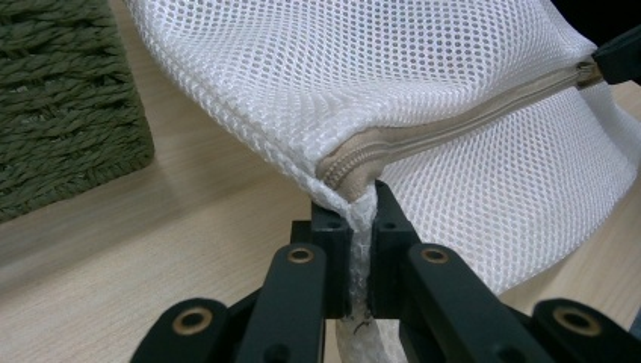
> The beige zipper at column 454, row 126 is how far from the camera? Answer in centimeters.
16.9 centimeters
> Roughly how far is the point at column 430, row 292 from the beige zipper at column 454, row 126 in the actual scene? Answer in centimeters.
12.9 centimeters
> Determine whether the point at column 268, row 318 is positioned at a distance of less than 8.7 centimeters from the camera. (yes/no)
Yes
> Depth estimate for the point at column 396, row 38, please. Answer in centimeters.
16.3 centimeters
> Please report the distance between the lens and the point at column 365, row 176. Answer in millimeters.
99 millimeters
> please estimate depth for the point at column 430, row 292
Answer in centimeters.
6.0 centimeters
